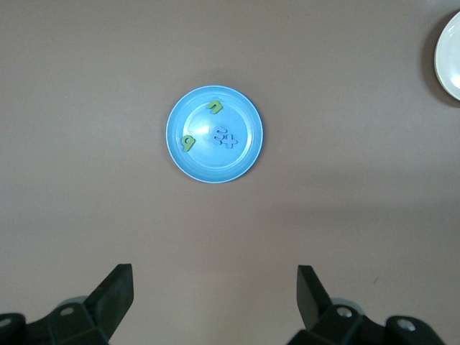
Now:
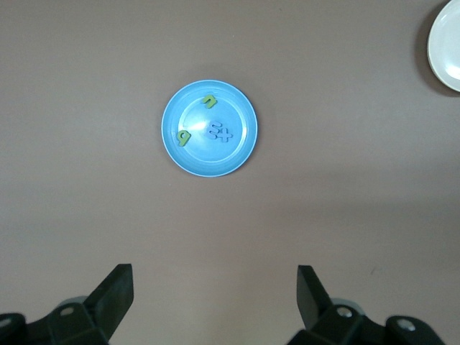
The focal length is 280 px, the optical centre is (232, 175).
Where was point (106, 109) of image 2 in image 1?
[110, 112]
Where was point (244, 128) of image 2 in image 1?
[249, 134]
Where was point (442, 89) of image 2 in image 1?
[448, 100]
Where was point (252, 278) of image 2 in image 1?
[254, 285]
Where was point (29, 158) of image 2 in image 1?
[31, 160]
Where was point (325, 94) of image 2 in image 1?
[331, 102]
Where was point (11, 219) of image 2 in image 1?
[11, 221]
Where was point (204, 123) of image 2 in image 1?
[209, 128]
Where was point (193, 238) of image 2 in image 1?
[195, 244]
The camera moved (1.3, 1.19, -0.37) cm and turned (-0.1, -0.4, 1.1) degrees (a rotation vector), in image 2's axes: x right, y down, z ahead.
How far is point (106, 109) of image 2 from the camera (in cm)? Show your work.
In image 1: (110, 112)
Lens distortion: small
Corrected for the turn = (110, 112) rotated by (0.1, 0.4, -1.1) degrees = (111, 114)
Parallax in x = 111 − 106 = 5 px, too small to triangulate
Depth by eye ≈ 59.8 cm
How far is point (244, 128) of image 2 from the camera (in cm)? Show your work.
In image 1: (249, 134)
Lens distortion: small
Corrected for the turn = (249, 134) rotated by (0.1, 0.4, -1.1) degrees = (250, 133)
Parallax in x = 250 − 244 = 6 px, too small to triangulate
Depth by eye ≈ 58.7 cm
